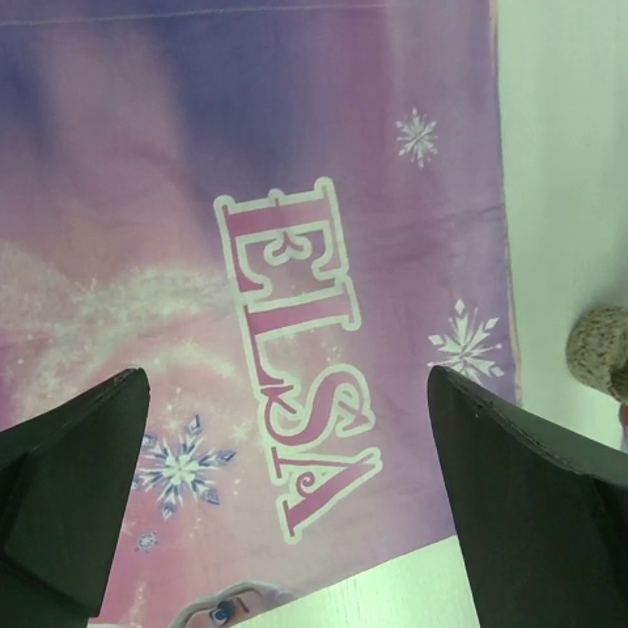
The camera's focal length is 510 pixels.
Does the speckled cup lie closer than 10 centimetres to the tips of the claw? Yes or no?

No.

